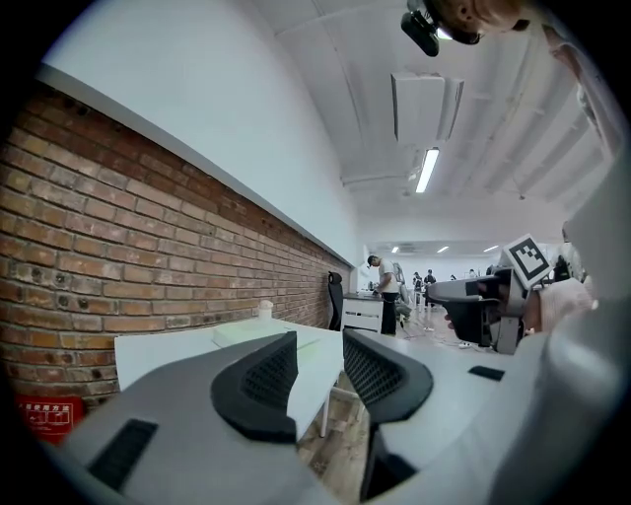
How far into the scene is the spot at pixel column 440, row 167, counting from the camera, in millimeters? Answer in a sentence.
In this image, the depth of the spot at pixel column 440, row 167 is roughly 2193 mm.
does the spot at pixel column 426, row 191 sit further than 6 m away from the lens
no
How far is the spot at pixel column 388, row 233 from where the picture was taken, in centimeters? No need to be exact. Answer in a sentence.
The distance between the lens and the spot at pixel column 388, row 233 is 351 cm.
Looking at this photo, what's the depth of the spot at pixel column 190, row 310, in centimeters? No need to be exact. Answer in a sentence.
Measured from the camera, the spot at pixel column 190, row 310 is 49 cm away.
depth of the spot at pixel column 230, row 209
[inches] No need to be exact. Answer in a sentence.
The distance from the camera to the spot at pixel column 230, row 209 is 28 in.
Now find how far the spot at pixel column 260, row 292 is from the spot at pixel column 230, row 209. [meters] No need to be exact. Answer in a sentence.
The distance separating the spot at pixel column 230, row 209 and the spot at pixel column 260, row 292 is roughly 0.53 m.
